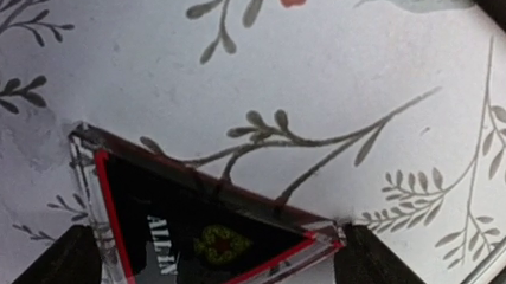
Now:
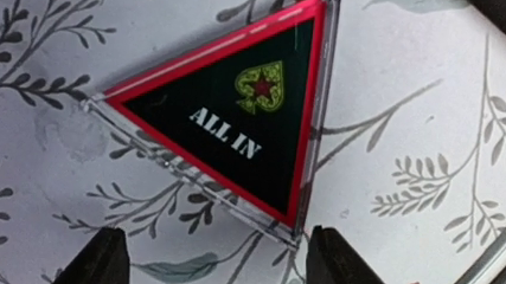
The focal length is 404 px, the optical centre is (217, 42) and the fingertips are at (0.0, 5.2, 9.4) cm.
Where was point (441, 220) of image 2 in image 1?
[432, 237]
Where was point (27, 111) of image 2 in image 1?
out of view
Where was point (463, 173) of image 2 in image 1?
[459, 188]
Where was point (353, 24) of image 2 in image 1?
[343, 24]
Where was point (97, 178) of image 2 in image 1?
[57, 188]
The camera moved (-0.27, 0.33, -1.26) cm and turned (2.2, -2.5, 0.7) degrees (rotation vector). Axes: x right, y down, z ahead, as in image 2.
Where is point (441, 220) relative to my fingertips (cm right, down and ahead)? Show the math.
In image 1: (432, 237)
Lens distortion: large, but it mostly cancels out here
Corrected for the turn = (432, 237) rotated by (-2.2, 2.5, -0.7) degrees = (462, 259)
Shift in y = 259 − 220 = 39 px
Pixels from centre = 259 − 42 = 217 px
Depth = (focal length × move down − pixels from centre × move ahead) ÷ shift = (404 × 0.33 − 217 × (-1.26)) ÷ 39 = (133.32 − (-273.42)) ÷ 39 = 406.74 ÷ 39 = 10.4 cm
Right of the camera ≈ 7.0 cm
Down from the camera ≈ 5.5 cm
From the fingertips = (right, down, depth) − fingertips = (7.0, 5.5, 10.4) − (0.0, 5.2, 9.4) = (7.0, 0.3, 1.0) cm
Between the fingers? no
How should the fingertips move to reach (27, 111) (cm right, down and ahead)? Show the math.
In image 1: out of view, so can't triangulate
Depth by eye ≈ 10.8 cm
Right of the camera ≈ -5.5 cm
Down from the camera ≈ 2.0 cm
From the fingertips = (right, down, depth) − fingertips = (-5.5, 2.0, 10.8) − (0.0, 5.2, 9.4) = (-5.5, -3.2, 1.4) cm
Between the fingers? no
